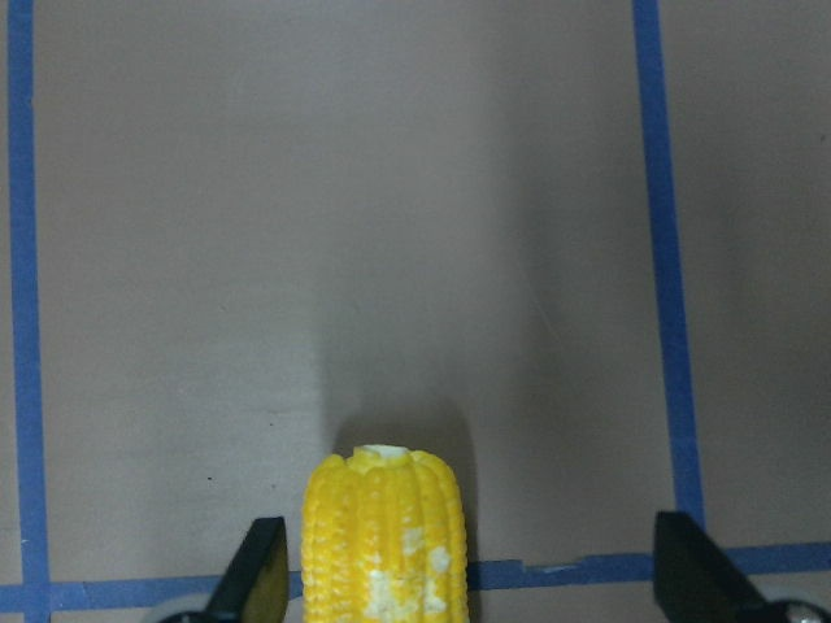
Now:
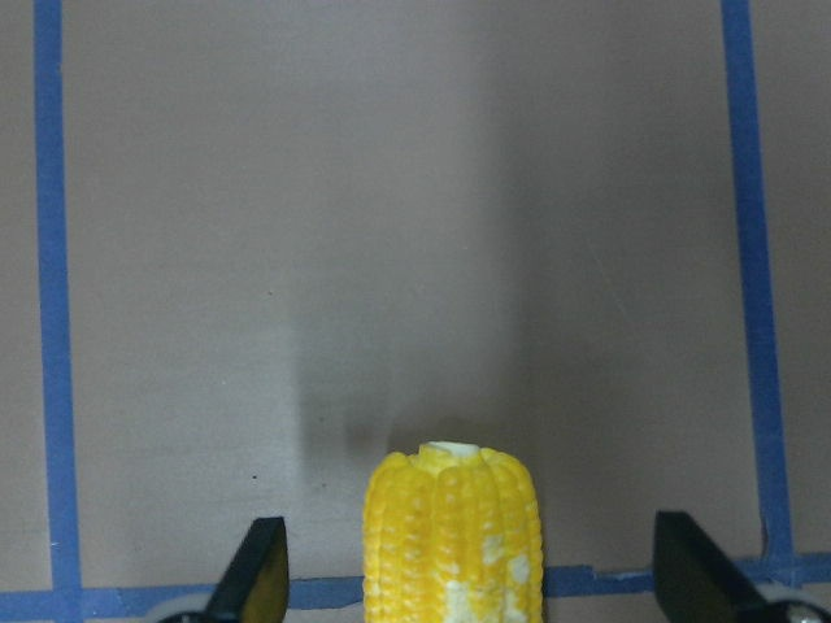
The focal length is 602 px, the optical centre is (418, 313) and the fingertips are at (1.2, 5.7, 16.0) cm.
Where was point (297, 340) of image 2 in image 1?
[248, 352]
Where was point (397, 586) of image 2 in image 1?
[328, 575]
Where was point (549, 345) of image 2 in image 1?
[481, 354]
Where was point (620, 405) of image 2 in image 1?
[546, 409]
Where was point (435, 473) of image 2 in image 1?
[363, 472]
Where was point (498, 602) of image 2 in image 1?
[417, 589]
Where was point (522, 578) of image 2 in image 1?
[441, 568]
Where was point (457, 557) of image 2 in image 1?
[380, 548]
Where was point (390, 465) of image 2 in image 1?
[327, 466]
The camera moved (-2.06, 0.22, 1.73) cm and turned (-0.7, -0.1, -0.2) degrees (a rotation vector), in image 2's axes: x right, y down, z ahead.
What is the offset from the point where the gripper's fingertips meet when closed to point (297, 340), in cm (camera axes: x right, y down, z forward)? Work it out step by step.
Match in image 1: (248, 352)
Lens distortion: small
Corrected for the turn = (248, 352) rotated by (0.7, 0.1, 0.2) degrees = (249, 344)
Disparity in x = 249 − 297 = -48 px
Pixels from centre = 249 − 418 = -169 px
Depth = (focal length × move right − pixels from centre × move ahead) / disparity = (602 × (-2.06) − (-169) × 1.73) / (-48) = (-1240.12 − (-292.37)) / (-48) = -947.75 / (-48) = 19.7 cm
Right of the camera = (x − centre x) × depth / focal length = (297 − 418) × 19.7 / 602 = -4.0 cm
Down from the camera = (y − centre y) × depth / focal length = (340 − 313) × 19.7 / 602 = 0.9 cm
From the fingertips = (right, down, depth) − fingertips = (-4.0, 0.9, 19.7) − (1.2, 5.7, 16.0) = (-5.2, -4.8, 3.7) cm
Is that point where the fingertips would close? no
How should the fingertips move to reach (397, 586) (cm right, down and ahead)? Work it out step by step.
Match in image 1: (328, 575)
Lens distortion: small
Corrected for the turn = (328, 575) rotated by (0.7, 0.1, 0.2) degrees = (329, 566)
Disparity in x = 329 − 397 = -68 px
Pixels from centre = 329 − 418 = -89 px
Depth = (focal length × move right − pixels from centre × move ahead) / disparity = (602 × (-2.06) − (-89) × 1.73) / (-68) = (-1240.12 − (-153.97)) / (-68) = -1086.15 / (-68) = 16.0 cm
Right of the camera = (x − centre x) × depth / focal length = (397 − 418) × 16.0 / 602 = -0.6 cm
Down from the camera = (y − centre y) × depth / focal length = (586 − 313) × 16.0 / 602 = 7.3 cm
From the fingertips = (right, down, depth) − fingertips = (-0.6, 7.3, 16.0) − (1.2, 5.7, 16.0) = (-1.8, 1.6, 0.0) cm
Is that point where the fingertips would close? maybe
